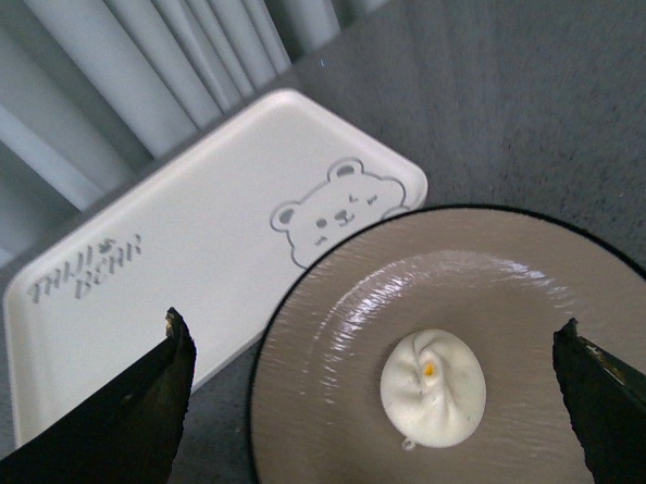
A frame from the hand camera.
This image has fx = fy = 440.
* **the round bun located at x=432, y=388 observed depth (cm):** 20.4
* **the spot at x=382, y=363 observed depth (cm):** 25.4
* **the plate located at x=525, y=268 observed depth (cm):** 24.6
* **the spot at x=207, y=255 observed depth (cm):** 39.9
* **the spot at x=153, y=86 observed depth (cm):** 48.7
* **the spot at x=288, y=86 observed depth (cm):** 54.7
